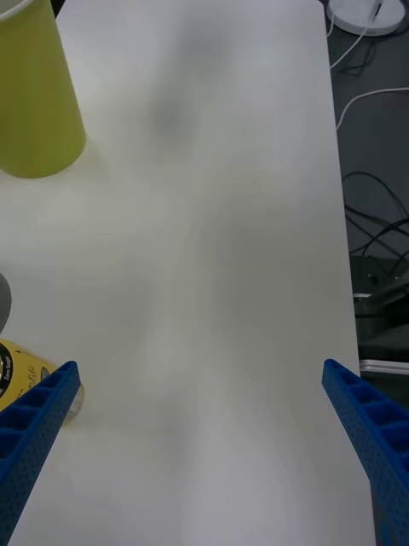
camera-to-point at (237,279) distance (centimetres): 46.0
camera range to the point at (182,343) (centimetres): 42.1
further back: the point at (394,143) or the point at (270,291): point at (394,143)
